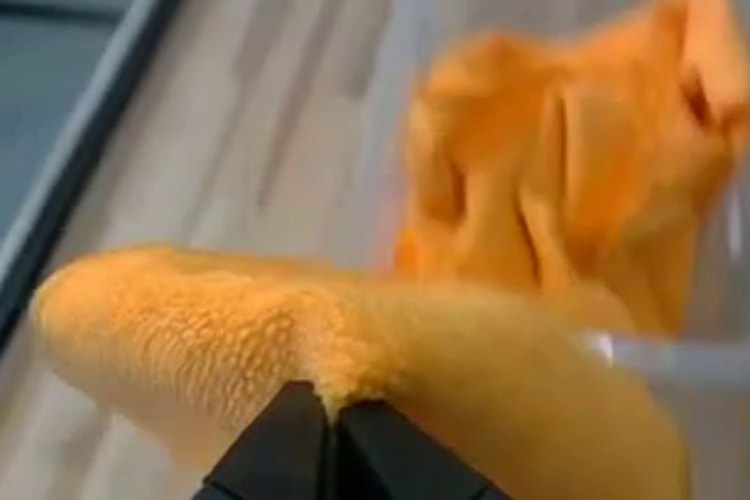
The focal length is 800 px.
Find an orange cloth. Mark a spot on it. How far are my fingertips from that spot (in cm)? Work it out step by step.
Where the fingertips would meet: at (331, 425), depth ≈ 11.0 cm
Orange cloth: at (577, 140), depth ≈ 38.6 cm
Forward = object depth - fingertip depth = 38.6 - 11.0 = 27.6 cm
Right of the fingertips ≈ 14.6 cm
Down from the fingertips ≈ -9.0 cm
Total distance = √(forward² + right² + down²) = √(27.6² + 14.6² + (-9.0)²) = 32.5 cm
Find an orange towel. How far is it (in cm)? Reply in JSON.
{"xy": [180, 329], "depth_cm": 12.5}
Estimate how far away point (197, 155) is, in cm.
60.4
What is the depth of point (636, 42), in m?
0.407
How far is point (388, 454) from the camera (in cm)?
8.0
